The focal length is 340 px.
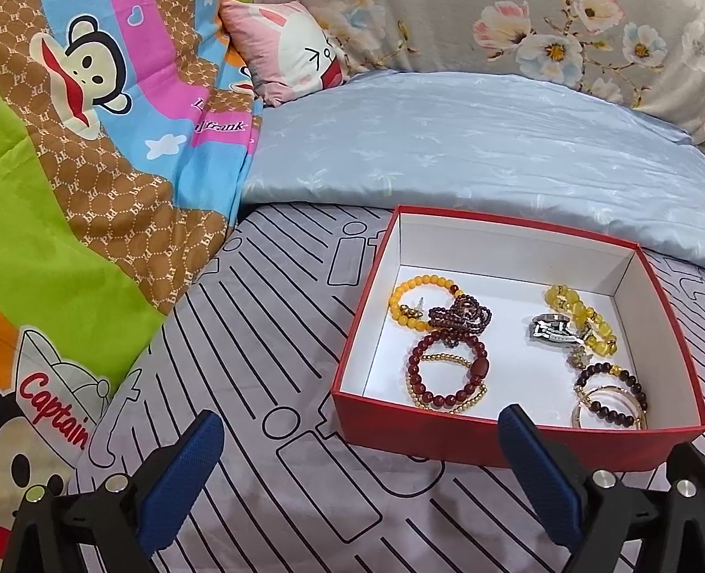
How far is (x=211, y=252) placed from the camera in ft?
1.288

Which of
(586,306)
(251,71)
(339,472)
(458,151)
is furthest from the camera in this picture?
(251,71)

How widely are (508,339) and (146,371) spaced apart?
305 millimetres

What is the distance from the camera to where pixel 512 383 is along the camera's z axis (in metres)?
0.217

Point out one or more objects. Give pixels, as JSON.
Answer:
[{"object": "red box", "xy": [490, 445]}]

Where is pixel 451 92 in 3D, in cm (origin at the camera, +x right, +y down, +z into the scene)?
(25.2, -50.5, 75.4)

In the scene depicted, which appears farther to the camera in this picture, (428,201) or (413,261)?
(428,201)

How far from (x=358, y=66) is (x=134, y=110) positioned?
82.3cm

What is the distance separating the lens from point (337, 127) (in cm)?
56.2

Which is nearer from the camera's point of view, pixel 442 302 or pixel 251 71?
pixel 442 302

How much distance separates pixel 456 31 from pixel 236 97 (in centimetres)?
70.4

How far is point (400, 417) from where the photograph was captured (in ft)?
0.504

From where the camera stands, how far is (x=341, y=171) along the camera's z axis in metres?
0.415

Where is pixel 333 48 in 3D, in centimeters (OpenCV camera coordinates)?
(-6.1, -75.1, 88.2)

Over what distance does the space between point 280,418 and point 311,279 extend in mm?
142

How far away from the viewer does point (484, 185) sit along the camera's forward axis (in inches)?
14.45

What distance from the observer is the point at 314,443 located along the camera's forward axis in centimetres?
20.2

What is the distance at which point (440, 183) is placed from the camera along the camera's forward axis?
37.5cm
